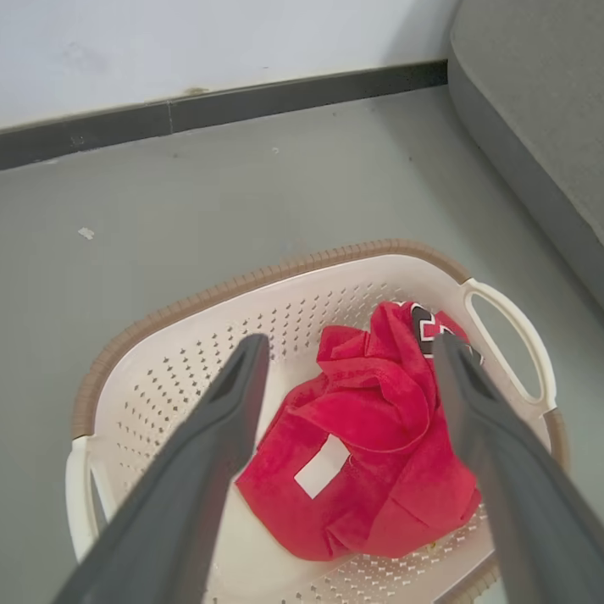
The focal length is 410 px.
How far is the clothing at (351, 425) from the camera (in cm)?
30.5
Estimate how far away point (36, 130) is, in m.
0.417
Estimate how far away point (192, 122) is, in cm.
51.0
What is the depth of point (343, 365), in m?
0.328
